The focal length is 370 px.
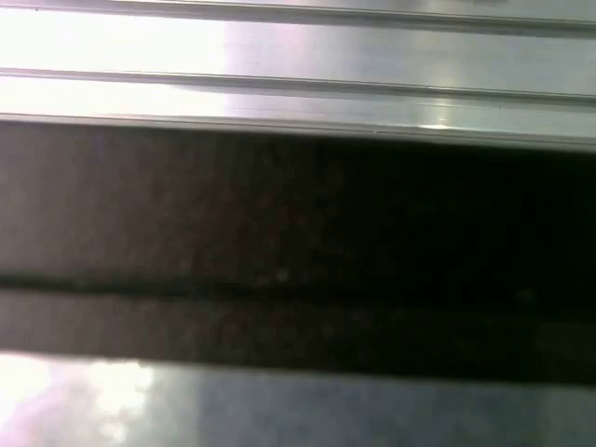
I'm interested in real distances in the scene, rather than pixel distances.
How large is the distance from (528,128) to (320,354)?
0.162 m

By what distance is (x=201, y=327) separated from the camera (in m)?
0.180

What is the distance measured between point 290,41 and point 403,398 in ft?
0.610

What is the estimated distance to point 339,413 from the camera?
0.165 metres

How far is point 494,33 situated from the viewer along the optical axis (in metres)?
0.194

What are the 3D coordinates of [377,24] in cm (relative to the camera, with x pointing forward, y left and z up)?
(19.4, -4.3, 10.7)

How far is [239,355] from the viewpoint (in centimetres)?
17.5

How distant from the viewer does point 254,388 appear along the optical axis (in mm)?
169

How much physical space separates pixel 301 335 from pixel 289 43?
0.151 m

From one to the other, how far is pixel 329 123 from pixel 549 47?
0.405ft

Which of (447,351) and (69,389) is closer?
(69,389)

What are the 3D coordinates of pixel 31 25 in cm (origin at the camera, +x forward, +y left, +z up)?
(19.7, 14.3, 10.9)

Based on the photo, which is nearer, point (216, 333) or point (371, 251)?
point (216, 333)

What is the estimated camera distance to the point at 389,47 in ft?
0.638

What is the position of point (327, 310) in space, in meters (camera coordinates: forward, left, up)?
(0.197, -0.017, -0.044)

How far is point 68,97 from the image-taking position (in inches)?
7.86

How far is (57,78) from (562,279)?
29.6cm

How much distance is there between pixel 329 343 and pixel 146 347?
0.087 m

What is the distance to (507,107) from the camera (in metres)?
0.196

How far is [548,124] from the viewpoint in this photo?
196mm

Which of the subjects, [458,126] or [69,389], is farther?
[458,126]
